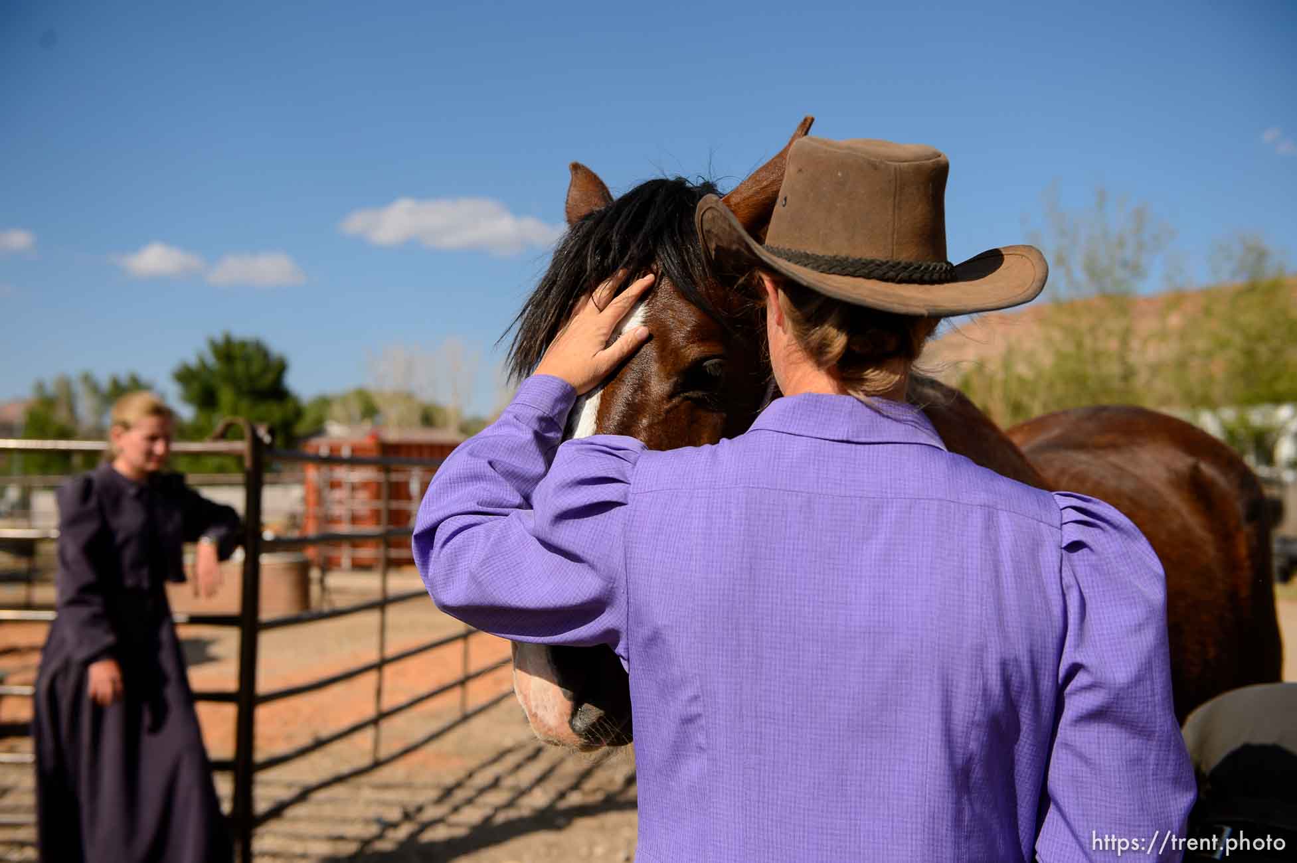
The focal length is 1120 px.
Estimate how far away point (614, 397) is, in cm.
148.4
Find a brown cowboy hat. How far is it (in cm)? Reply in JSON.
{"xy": [869, 232], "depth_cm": 114.7}
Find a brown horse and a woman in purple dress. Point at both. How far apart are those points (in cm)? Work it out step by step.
Brown horse: pixel (734, 388), depth ~ 162.9 cm
Woman in purple dress: pixel (829, 571), depth ~ 104.7 cm
Offset in the image plane ~ 19.9 cm
Depth offset = 162.9 - 104.7 = 58.2 cm
Straight-line distance = sqrt(offset in the image plane**2 + depth offset**2) = sqrt(19.9**2 + 58.2**2) = 61.5 cm
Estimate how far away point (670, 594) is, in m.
1.075
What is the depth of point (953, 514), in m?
1.056
